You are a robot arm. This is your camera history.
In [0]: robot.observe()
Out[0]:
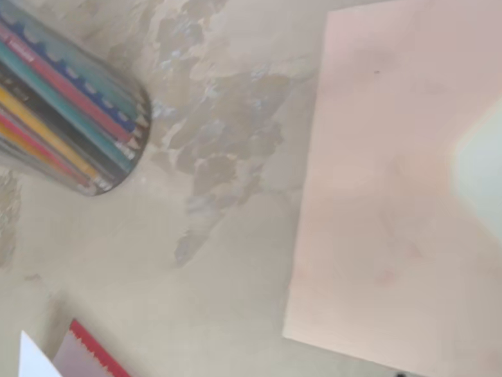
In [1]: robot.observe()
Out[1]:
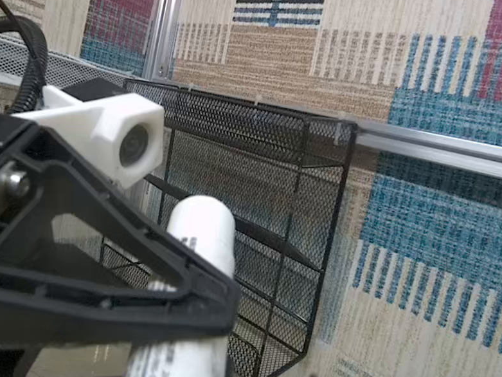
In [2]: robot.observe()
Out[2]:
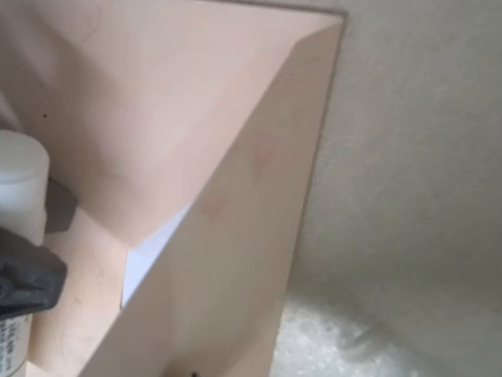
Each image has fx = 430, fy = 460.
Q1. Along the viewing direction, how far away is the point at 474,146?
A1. 101 mm.

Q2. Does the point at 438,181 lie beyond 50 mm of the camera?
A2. Yep.

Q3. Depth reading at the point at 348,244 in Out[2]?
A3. 113 mm.

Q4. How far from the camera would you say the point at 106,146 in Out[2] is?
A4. 124 mm.

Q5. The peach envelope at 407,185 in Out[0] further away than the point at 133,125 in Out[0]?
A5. Nope.

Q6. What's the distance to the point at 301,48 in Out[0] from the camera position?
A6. 245 mm.

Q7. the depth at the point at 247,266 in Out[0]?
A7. 228 mm.

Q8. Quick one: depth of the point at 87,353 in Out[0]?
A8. 257 mm.

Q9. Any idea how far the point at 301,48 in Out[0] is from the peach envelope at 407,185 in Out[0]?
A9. 90 mm.

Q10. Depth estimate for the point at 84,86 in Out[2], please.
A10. 122 mm.

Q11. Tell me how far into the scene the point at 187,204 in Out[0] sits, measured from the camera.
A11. 252 mm.

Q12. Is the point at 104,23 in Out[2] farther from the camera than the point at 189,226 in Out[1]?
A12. Nope.

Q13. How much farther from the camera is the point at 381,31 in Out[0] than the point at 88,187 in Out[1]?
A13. 108 mm.

